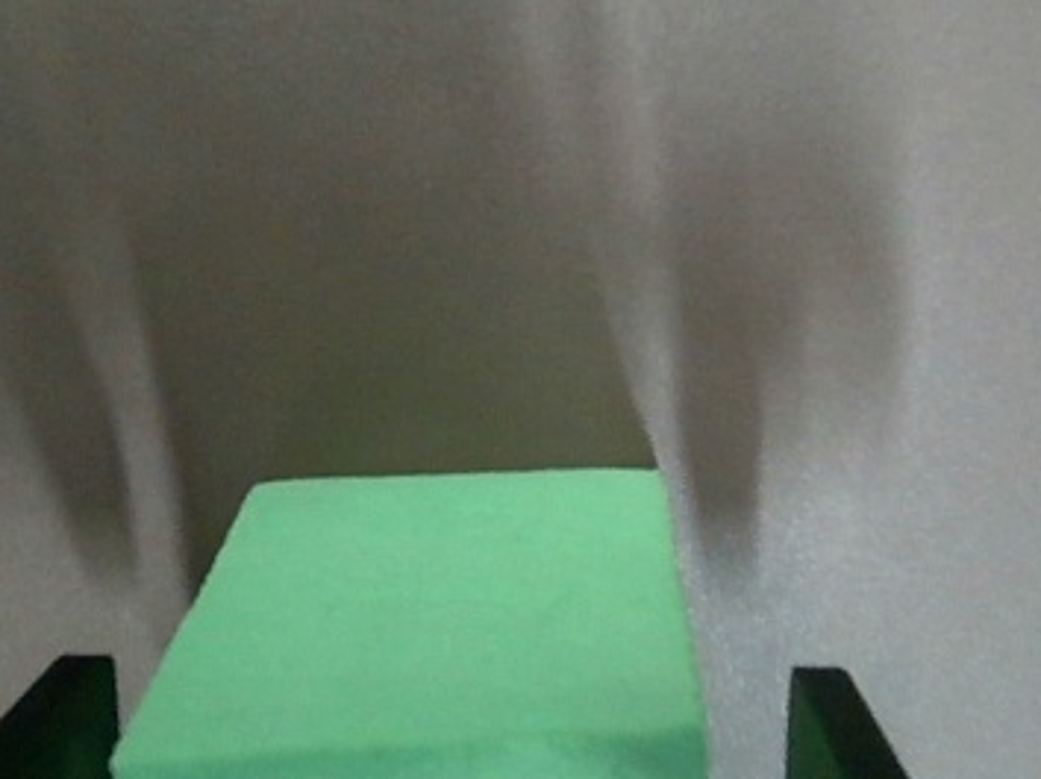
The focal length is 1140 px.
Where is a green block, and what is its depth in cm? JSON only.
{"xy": [410, 765], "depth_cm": 10.9}
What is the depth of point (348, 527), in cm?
15.2
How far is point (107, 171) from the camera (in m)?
0.153
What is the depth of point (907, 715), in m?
0.180
